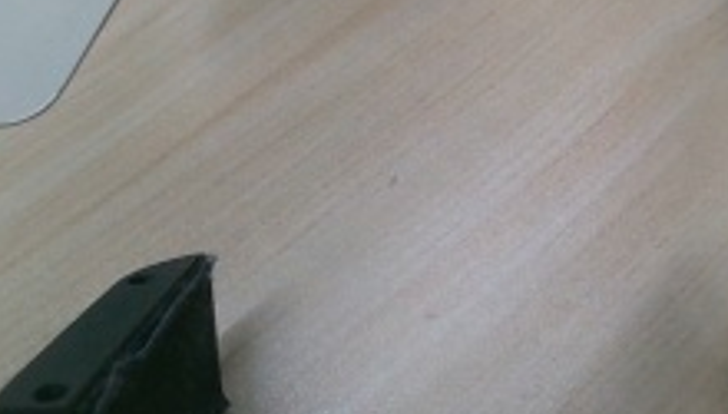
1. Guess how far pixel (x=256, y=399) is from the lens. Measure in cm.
10.8 centimeters
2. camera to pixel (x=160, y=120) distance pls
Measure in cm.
13.4 centimeters
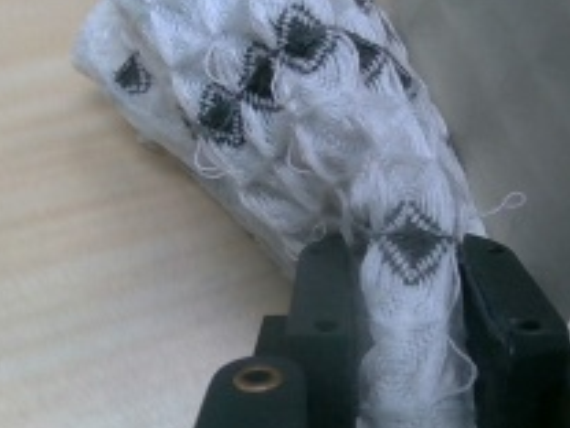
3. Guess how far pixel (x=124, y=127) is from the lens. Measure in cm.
16.1 centimeters
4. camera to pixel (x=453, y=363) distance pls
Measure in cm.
8.4 centimeters
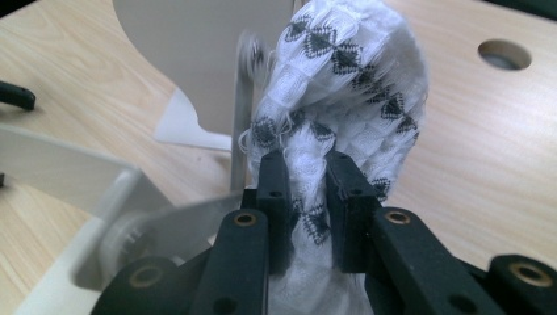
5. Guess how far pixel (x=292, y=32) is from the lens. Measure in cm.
10.3 centimeters
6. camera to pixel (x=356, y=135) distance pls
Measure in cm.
13.2 centimeters
